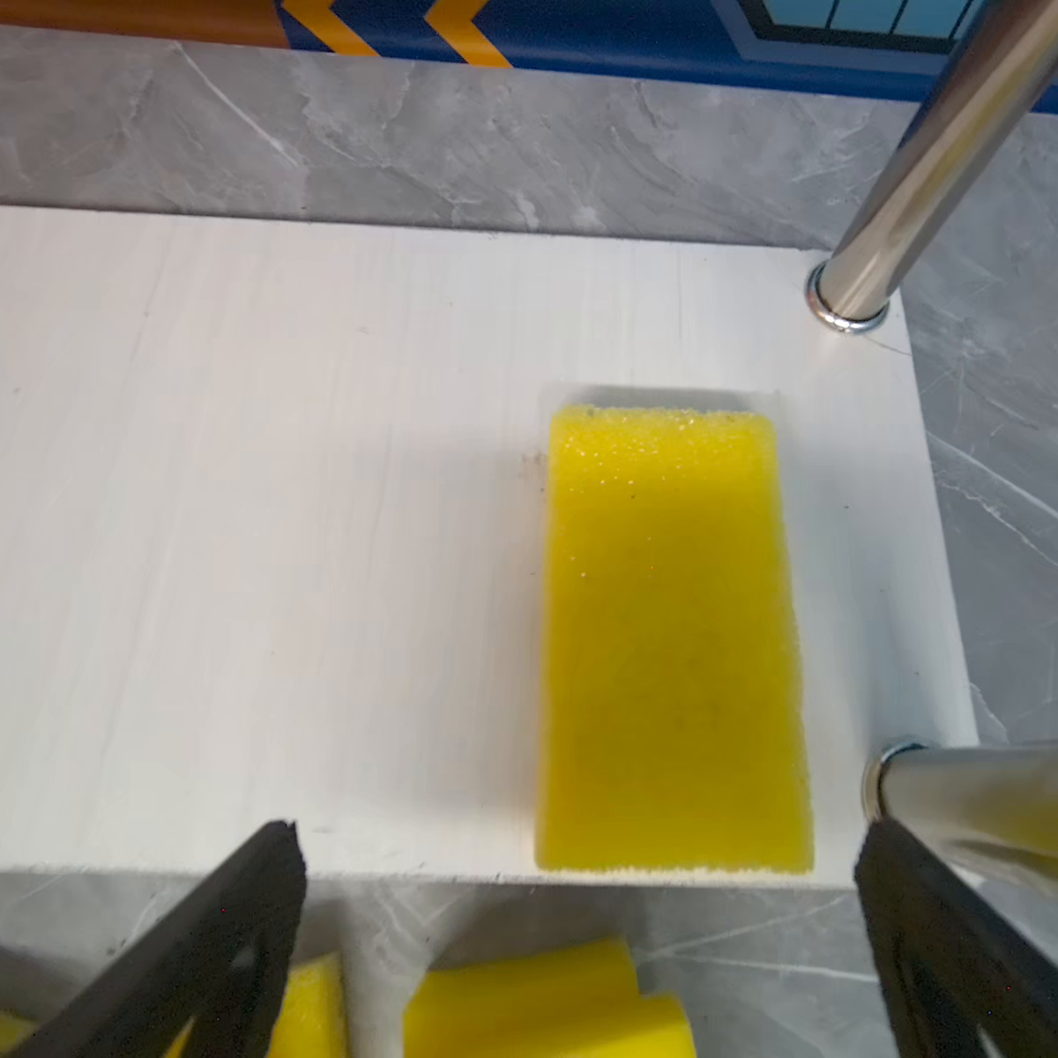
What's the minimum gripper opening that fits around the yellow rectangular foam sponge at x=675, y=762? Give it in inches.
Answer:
My estimate is 2.6 inches.
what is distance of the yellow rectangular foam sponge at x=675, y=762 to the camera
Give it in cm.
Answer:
Around 14.6 centimeters.
